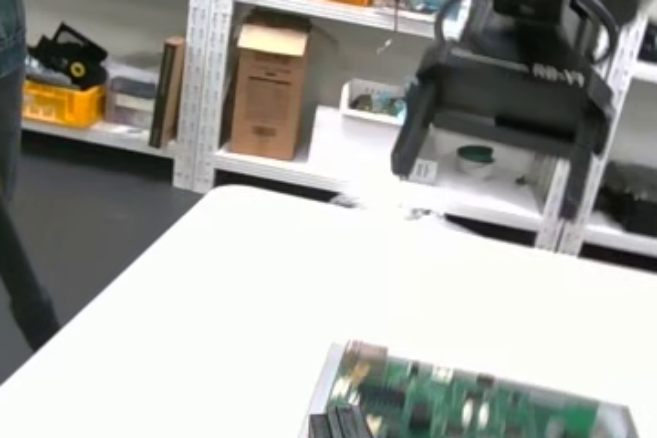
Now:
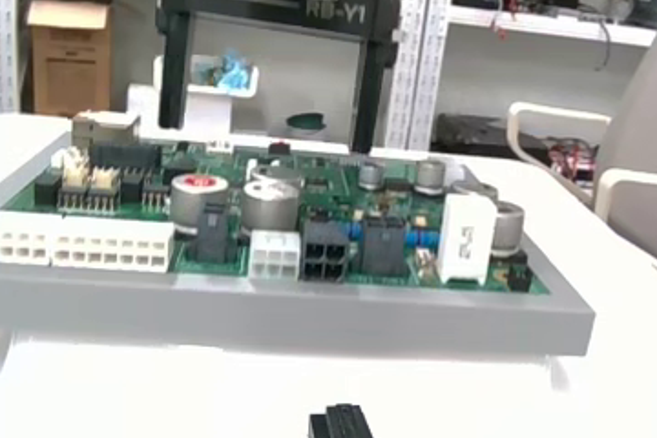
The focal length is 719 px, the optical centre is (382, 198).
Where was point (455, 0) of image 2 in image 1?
[641, 56]
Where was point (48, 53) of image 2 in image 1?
[251, 72]
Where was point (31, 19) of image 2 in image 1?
[241, 42]
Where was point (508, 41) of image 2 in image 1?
out of view
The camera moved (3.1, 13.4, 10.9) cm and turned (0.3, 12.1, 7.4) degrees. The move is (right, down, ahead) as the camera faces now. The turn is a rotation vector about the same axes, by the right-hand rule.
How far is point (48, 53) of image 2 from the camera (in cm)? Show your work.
In image 1: (251, 72)
Lens distortion: small
With the camera's turn undone = (251, 72) rotated by (-0.3, -12.1, -7.4) degrees = (69, 97)
Shift in y = 97 - 53 = 44 px
Pixels from centre = 97 - 198 = -101 px
Depth = (focal length · move down - pixels from centre · move ahead) / shift = (719 · 13.4 - (-101) · 10.9) / 44 = (9634.6 - (-1100.9)) / 44 = 10735.5 / 44 = 244.0 cm
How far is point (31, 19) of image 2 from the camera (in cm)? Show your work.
In image 1: (241, 42)
Lens distortion: small
With the camera's turn undone = (241, 42) rotated by (-0.3, -12.1, -7.4) degrees = (54, 66)
Shift in y = 66 - 19 = 47 px
Pixels from centre = 66 - 198 = -132 px
Depth = (focal length · move down - pixels from centre · move ahead) / shift = (719 · 13.4 - (-132) · 10.9) / 47 = (9634.6 - (-1438.8)) / 47 = 11073.4 / 47 = 235.6 cm
